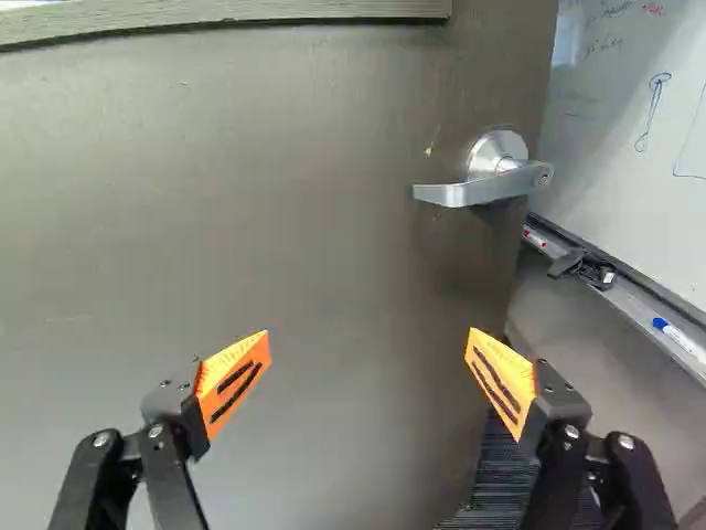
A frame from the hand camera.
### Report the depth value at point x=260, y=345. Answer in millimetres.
roughly 173 mm

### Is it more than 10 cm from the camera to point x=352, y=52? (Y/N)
Y

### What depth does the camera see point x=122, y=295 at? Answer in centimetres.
roughly 24.1 cm

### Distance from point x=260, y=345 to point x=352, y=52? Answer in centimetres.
roughly 25.0 cm

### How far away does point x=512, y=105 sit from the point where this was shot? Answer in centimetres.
roughly 29.2 cm

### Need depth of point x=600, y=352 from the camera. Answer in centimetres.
roughly 77.7 cm

